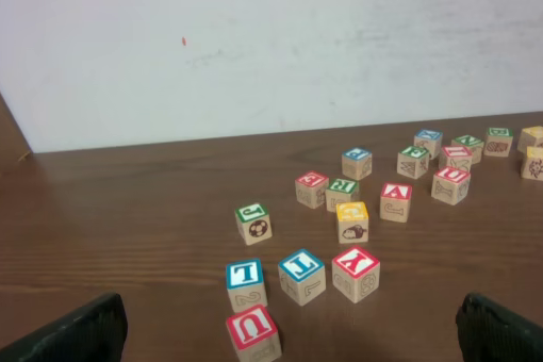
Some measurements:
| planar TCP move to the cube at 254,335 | Left 0.023 metres and down 0.125 metres. |
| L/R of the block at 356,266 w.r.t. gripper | Right. |
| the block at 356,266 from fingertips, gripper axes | Right 0.056 metres, down 0.109 metres and forward 0.159 metres. |
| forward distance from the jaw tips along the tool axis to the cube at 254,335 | 0.102 metres. |
